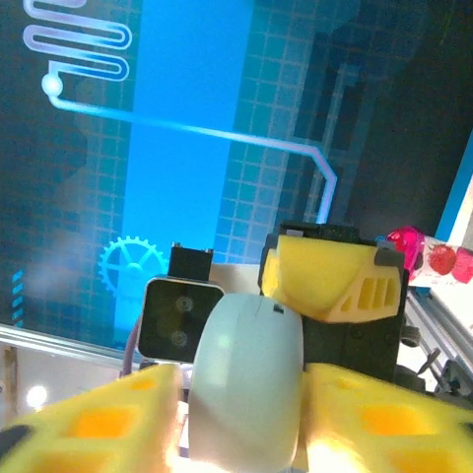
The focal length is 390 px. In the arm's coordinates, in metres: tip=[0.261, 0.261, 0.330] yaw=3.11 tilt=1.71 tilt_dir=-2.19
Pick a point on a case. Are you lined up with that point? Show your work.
Case: at (251, 374)
Spot straight below the gripper: (243, 383)
Gap right in the image ≈ 0.004 m
Gap up in the image ≈ -0.008 m, after correcting for the viewing angle (in raw pixels, the point is above the landing spot)
Image right, in the arm's axes = (cos(yaw), sin(yaw)) = (cos(3.11), sin(3.11)) = (-1.000, 0.032)
Image up, in the arm's axes = (-sin(yaw), cos(yaw)) = (-0.032, -1.000)
Move = gap right × image right + gap up × image up = 0.004 × (-1.000, 0.032) + (-0.008) × (-0.032, -1.000) = (-0.004, 0.008) m
New position = tip + move = (0.261, 0.261) + (-0.004, 0.008) = (0.257, 0.269) m
Length of the move = √((-0.004)² + 0.008²) = 0.009 m
Lined up (within 0.02 m)? 0.009 < 0.02, so yes
